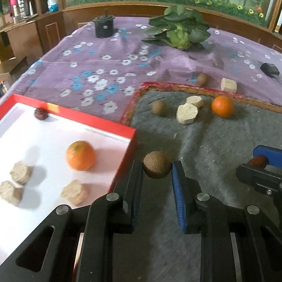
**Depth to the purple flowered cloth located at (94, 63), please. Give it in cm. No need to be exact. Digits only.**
34

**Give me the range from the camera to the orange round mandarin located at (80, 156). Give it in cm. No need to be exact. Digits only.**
16

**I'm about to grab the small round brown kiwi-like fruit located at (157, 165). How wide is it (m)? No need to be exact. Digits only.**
0.02

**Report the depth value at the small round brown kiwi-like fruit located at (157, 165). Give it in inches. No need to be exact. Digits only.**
5

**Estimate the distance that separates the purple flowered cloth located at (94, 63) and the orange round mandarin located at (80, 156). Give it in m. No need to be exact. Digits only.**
0.25

